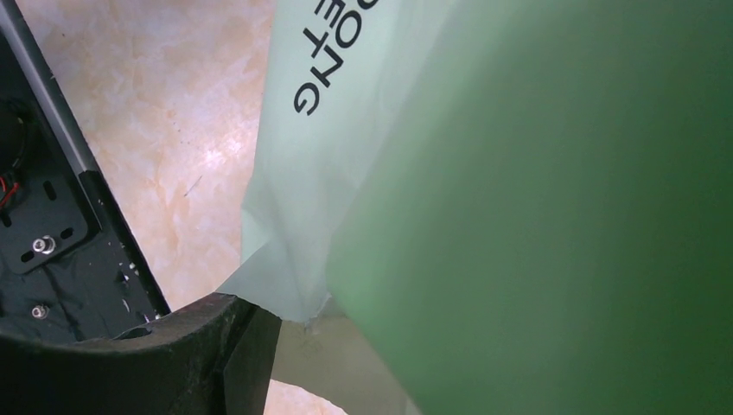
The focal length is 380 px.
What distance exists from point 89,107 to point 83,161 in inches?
1.66

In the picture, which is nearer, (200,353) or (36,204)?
(200,353)

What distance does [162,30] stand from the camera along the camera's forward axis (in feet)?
0.94

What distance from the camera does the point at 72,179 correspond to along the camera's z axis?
0.28 metres

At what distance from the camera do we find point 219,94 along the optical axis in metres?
0.28

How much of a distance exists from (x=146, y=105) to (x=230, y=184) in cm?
9.2

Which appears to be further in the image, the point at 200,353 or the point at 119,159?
the point at 119,159

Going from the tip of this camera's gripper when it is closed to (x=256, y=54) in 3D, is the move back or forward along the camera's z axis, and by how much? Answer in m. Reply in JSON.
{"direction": "forward", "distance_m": 0.129}

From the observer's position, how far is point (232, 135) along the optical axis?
277 millimetres

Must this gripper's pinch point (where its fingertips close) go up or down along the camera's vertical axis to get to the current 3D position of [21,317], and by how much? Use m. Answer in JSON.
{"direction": "down", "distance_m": 0.060}

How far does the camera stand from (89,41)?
0.954 feet

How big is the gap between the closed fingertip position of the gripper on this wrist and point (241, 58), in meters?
0.21

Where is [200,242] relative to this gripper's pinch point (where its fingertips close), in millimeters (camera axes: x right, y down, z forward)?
(-119, 3, 127)

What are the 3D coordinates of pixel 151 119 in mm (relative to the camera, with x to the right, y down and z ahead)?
(-164, -69, 283)

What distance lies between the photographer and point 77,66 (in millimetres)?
291

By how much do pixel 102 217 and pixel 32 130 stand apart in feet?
0.27

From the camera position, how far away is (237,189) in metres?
0.28

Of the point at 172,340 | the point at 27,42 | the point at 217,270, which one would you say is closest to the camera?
the point at 172,340

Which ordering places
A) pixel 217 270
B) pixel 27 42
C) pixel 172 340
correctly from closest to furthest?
pixel 172 340, pixel 217 270, pixel 27 42

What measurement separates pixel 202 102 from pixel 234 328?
0.782ft

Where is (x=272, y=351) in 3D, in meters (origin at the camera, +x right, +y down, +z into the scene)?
(-0.032, 0.047, 0.125)

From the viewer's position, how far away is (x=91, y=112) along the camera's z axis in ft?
0.94

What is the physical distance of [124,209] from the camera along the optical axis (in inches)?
11.11

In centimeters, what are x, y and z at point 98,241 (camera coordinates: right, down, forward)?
(-20.3, 2.4, 28.0)

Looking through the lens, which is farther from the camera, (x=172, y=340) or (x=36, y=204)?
(x=36, y=204)

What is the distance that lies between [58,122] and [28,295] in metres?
0.13

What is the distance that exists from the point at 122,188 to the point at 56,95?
0.310 ft
